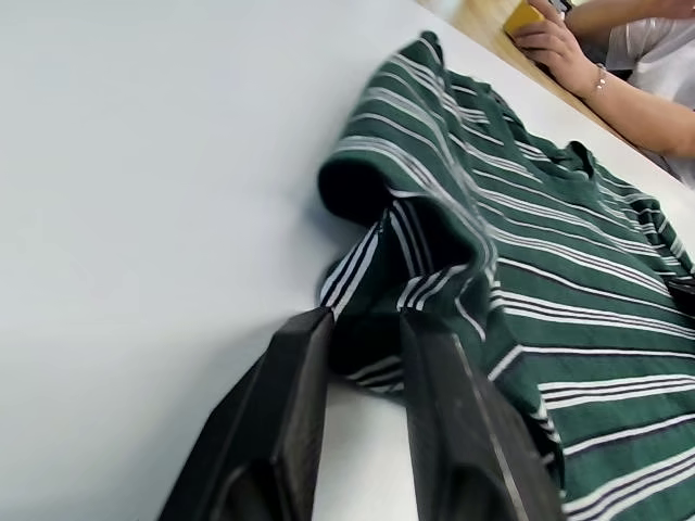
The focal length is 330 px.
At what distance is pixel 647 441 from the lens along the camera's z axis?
0.140 metres

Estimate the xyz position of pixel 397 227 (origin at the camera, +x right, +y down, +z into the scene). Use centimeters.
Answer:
(1.4, -1.8, 10.7)

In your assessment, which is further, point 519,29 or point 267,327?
point 519,29

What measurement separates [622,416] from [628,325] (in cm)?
6.8

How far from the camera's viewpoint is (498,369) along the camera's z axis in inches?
4.23

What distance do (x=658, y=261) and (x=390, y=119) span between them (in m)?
0.277

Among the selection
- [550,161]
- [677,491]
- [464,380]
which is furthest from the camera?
[550,161]

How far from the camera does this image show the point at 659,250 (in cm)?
29.8

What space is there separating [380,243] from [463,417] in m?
0.063

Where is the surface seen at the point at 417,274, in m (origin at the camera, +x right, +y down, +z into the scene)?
(0.020, -0.002, 0.107)

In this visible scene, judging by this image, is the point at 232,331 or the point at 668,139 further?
the point at 668,139

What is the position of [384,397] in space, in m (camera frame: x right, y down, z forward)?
(0.009, 0.037, 0.103)

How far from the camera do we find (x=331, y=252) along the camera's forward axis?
0.124 m

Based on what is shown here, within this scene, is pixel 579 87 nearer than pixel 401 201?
No

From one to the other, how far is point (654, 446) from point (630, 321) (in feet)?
0.247

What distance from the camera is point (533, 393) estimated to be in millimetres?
109

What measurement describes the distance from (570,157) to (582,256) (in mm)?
121

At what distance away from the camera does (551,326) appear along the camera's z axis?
0.493 feet

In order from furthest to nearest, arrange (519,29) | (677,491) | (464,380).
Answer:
(519,29), (677,491), (464,380)

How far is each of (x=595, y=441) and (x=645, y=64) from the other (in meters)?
0.880

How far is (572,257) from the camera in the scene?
7.59 inches

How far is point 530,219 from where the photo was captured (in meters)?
0.194

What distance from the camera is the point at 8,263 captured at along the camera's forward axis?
76 mm
